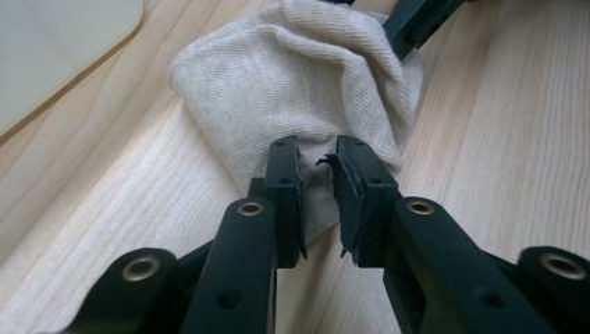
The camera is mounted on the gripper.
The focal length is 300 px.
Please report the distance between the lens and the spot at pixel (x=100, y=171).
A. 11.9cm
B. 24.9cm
A. 11.9cm
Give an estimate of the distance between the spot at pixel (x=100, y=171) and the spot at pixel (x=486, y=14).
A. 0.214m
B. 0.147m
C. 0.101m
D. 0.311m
A. 0.214m
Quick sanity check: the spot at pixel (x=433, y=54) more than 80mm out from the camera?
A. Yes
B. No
A. Yes
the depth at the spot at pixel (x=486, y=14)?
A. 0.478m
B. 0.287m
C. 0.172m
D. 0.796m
C. 0.172m
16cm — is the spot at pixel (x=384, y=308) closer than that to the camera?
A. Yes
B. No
A. Yes
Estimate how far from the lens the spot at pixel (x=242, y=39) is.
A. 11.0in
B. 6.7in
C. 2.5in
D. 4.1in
D. 4.1in
